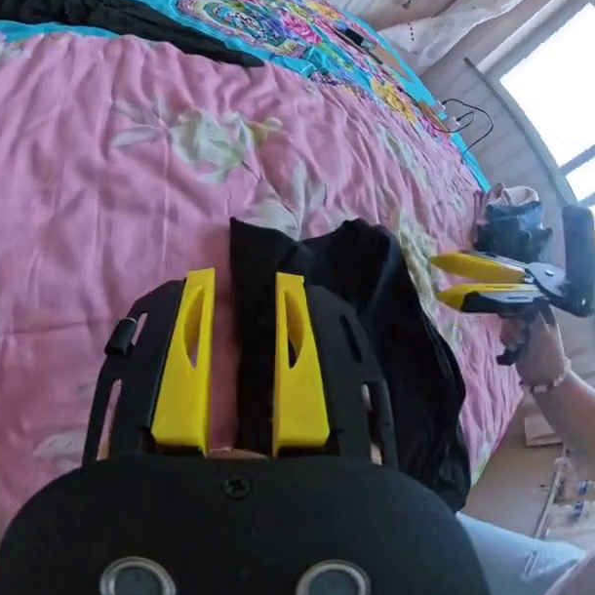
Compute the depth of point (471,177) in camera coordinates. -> Looks like 1.25 m.
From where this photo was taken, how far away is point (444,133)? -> Point (444,133) sits about 1.26 m away.
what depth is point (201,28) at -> It's 0.44 m away.
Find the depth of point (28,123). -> Maybe 0.19 m.
